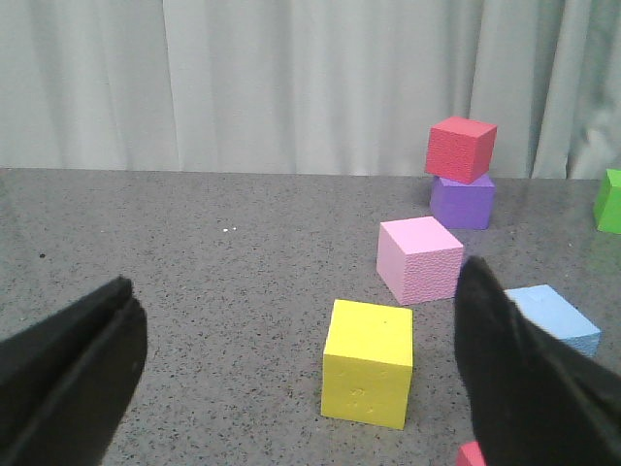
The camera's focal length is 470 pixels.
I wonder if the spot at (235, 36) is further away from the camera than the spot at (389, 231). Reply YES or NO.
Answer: YES
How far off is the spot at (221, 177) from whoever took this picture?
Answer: 74.5 centimeters
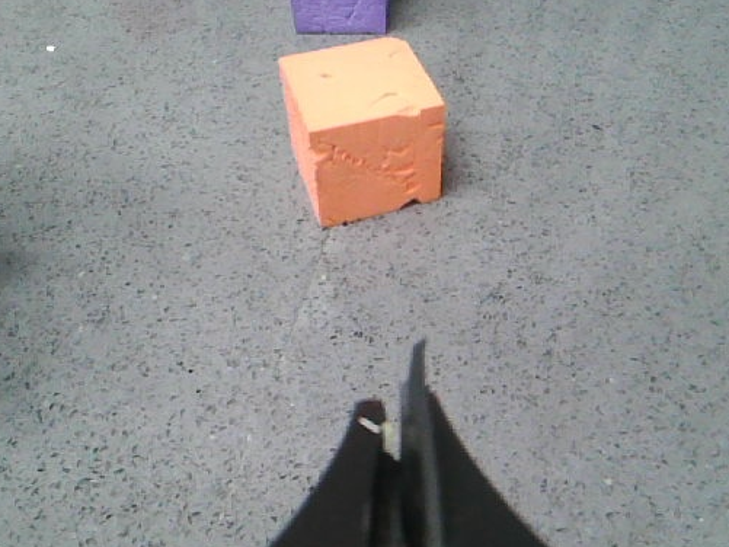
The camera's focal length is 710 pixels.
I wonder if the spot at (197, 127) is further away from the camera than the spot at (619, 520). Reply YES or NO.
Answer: YES
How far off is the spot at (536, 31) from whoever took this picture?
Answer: 45.5 centimeters
